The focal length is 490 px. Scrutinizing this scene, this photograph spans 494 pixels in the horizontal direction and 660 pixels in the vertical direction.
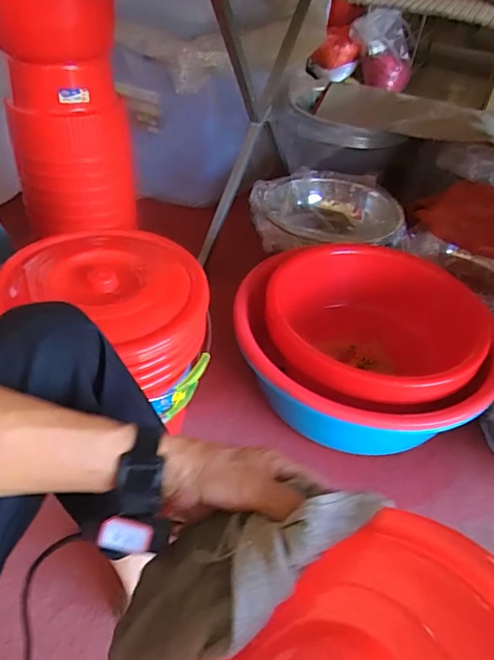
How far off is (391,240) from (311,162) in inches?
19.43

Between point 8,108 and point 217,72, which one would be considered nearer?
point 8,108

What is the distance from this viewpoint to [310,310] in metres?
1.127

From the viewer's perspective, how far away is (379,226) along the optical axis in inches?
53.54

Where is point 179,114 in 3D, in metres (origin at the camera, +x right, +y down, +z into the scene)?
(-0.198, -0.631, 1.418)

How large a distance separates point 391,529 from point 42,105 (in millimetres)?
1069

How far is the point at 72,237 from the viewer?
2.650ft

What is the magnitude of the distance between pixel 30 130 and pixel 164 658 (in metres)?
1.075

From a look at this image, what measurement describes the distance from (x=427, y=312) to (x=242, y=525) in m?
0.796

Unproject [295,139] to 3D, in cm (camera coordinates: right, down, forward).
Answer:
(15.6, -61.3, 156.1)

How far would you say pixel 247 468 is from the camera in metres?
0.401

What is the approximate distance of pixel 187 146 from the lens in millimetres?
1465

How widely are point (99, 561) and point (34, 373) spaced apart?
0.433m

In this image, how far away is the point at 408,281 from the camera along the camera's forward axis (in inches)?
41.85

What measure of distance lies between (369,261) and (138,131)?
2.965 feet

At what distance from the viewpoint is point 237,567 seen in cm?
34.9

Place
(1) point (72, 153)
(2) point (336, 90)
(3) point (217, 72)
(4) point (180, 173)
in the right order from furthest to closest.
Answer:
(2) point (336, 90) → (4) point (180, 173) → (3) point (217, 72) → (1) point (72, 153)

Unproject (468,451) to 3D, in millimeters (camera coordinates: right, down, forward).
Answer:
(419, 228, 924)

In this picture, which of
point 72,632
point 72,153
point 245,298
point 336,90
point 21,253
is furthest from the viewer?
point 336,90

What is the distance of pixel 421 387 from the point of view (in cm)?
82.2

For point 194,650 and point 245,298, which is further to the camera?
point 245,298

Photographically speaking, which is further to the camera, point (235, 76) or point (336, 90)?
point (336, 90)

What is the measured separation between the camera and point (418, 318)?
1060 millimetres
